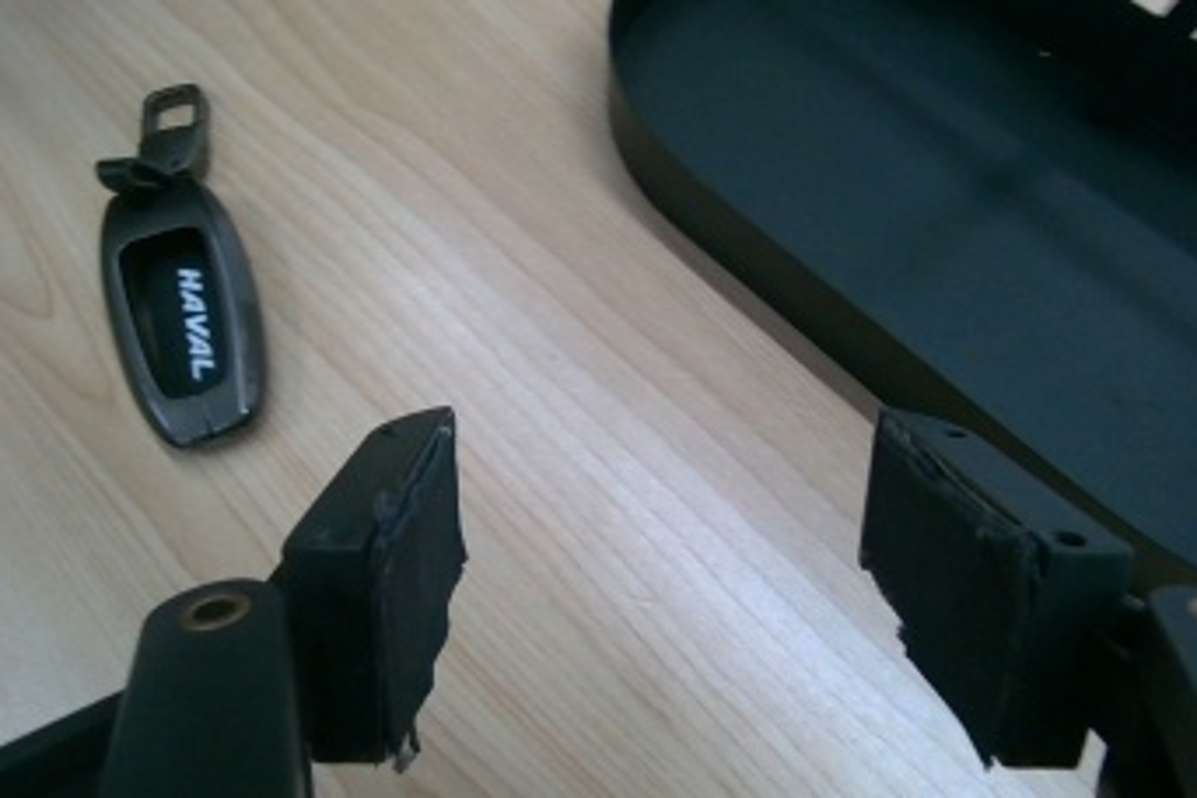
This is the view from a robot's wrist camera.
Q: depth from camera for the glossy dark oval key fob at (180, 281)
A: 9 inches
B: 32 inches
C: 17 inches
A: A
